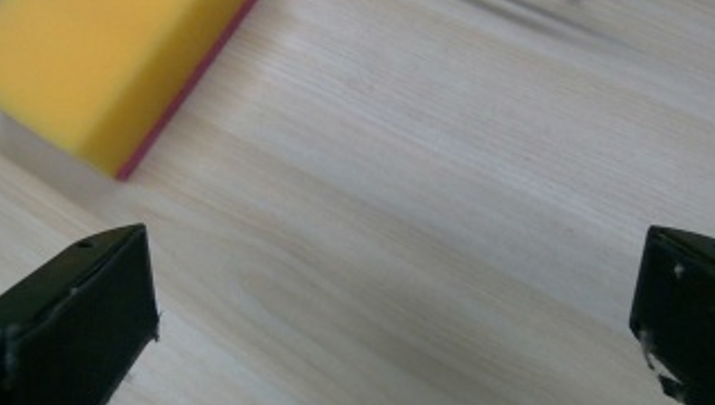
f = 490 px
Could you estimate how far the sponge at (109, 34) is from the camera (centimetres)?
16.8 centimetres

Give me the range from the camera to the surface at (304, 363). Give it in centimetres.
16.0 centimetres

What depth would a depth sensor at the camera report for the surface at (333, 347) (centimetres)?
16.1 centimetres

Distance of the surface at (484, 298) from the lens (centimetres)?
16.1 centimetres

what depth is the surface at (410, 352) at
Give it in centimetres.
15.8 centimetres

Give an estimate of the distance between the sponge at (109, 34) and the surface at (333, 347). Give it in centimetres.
13.2 centimetres

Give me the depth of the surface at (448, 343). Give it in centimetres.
15.8 centimetres

